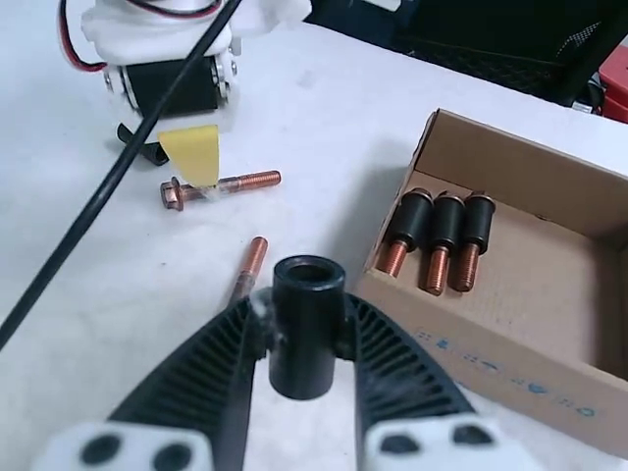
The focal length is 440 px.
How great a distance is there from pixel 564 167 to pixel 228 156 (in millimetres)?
204

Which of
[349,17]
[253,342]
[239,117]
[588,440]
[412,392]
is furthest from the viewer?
[349,17]

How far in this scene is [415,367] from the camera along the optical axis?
0.321 ft

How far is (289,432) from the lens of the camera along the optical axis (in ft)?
0.624

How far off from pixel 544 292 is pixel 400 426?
19.9cm

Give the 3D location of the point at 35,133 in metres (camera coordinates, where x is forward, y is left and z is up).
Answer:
(0.280, 0.182, 0.065)

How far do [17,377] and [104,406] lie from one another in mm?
41

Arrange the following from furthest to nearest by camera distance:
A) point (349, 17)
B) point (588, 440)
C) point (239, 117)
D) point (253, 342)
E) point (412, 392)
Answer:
point (349, 17)
point (239, 117)
point (588, 440)
point (253, 342)
point (412, 392)

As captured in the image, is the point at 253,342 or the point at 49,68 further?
the point at 49,68

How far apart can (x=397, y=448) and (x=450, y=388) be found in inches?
0.89

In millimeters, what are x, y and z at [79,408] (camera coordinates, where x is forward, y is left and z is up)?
(185, 101, -72)

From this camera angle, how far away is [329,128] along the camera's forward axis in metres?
0.316

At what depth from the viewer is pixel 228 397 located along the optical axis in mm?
90

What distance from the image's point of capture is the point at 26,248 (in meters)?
0.229

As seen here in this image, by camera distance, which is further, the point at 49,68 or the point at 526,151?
the point at 49,68

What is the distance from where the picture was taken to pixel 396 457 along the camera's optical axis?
7.3 cm

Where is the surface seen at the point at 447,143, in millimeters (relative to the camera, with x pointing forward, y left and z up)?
(275, -77, 57)

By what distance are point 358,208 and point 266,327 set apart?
16.1 cm

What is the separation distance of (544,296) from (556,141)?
0.151 meters

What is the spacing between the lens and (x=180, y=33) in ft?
0.580

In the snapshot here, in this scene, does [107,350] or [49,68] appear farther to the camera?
[49,68]

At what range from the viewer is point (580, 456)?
19.7cm

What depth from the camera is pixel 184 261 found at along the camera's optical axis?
0.773ft
